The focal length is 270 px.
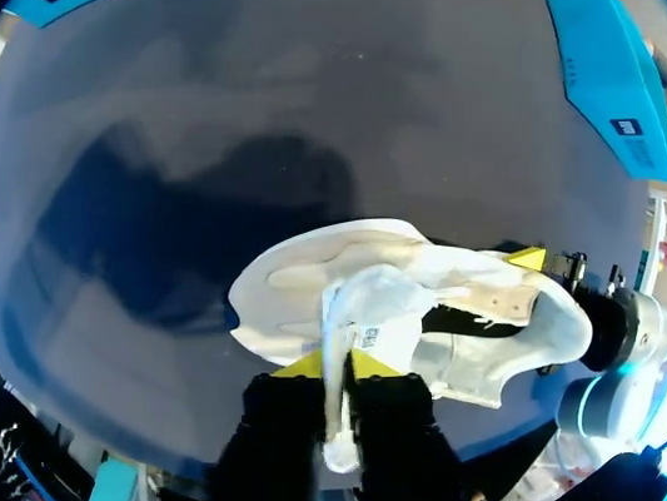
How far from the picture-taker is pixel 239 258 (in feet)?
0.638

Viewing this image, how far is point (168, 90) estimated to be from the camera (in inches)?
6.01

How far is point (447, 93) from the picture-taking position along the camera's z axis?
19.0cm

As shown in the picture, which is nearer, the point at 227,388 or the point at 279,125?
the point at 279,125

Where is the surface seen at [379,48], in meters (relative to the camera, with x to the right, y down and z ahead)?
(0.038, -0.169, 0.172)

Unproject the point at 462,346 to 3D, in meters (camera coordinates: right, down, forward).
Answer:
(0.106, 0.080, 0.191)

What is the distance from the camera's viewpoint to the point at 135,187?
0.166 metres

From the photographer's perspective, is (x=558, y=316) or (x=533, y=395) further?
(x=533, y=395)

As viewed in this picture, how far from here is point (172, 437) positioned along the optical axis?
22.4 cm

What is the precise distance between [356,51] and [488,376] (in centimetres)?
27.8

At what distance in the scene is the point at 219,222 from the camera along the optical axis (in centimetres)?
18.6

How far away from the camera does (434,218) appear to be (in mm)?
214

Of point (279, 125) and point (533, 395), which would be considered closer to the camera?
point (279, 125)

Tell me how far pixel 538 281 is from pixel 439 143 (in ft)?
0.456

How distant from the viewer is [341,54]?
17.0 centimetres

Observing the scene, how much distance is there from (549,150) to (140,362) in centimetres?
51.2

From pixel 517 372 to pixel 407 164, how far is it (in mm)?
196

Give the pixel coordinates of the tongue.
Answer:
[373,297]
